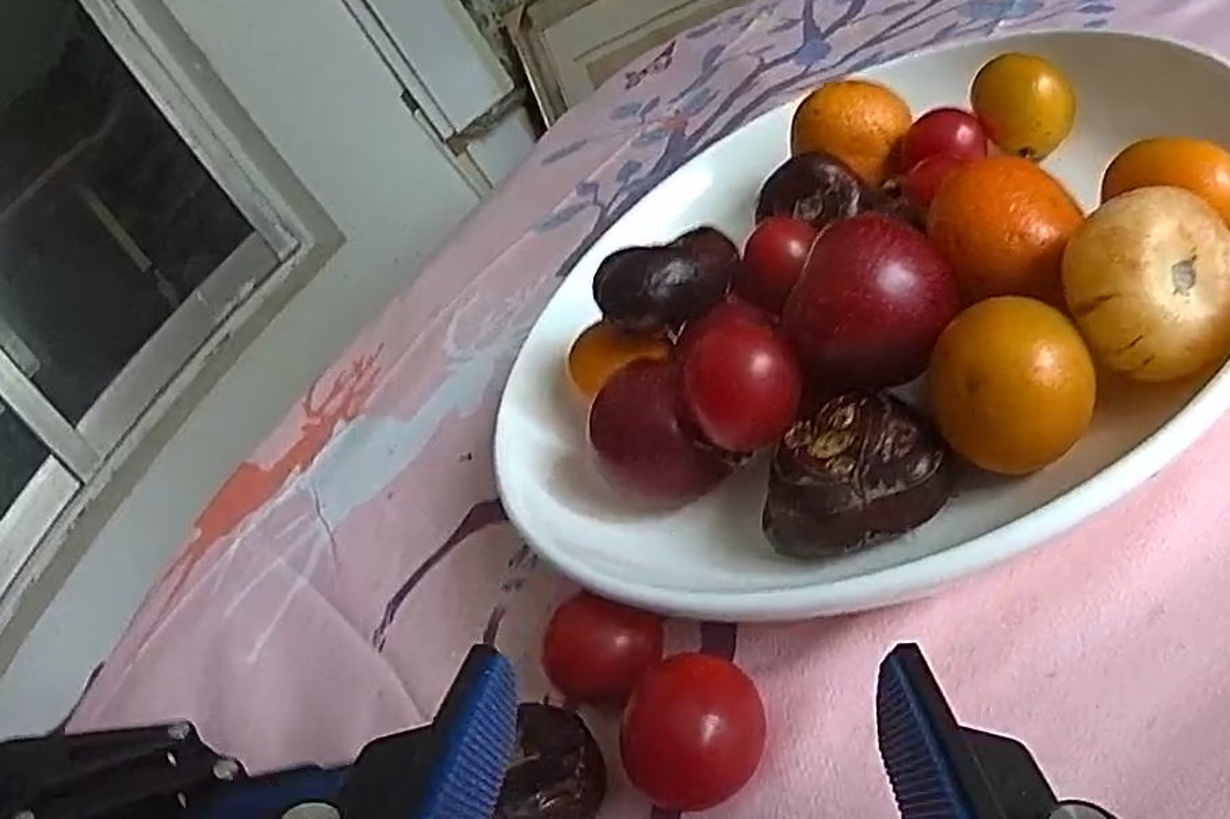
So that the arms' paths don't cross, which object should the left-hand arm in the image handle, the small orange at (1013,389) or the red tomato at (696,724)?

The red tomato

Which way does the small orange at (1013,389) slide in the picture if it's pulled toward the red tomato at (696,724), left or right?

Left

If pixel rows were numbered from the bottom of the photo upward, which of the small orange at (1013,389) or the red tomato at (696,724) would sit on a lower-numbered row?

The red tomato

